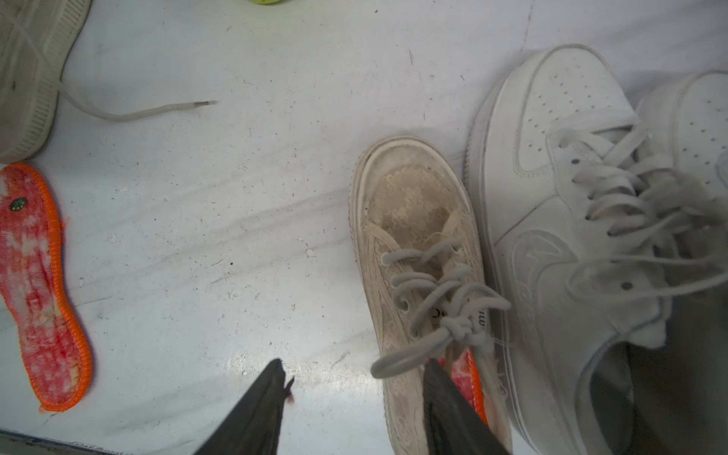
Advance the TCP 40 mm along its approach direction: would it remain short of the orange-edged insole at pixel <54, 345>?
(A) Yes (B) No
(A)
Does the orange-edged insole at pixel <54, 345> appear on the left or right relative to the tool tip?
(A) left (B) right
(A)
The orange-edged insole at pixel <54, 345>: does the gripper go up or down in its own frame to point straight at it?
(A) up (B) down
(B)
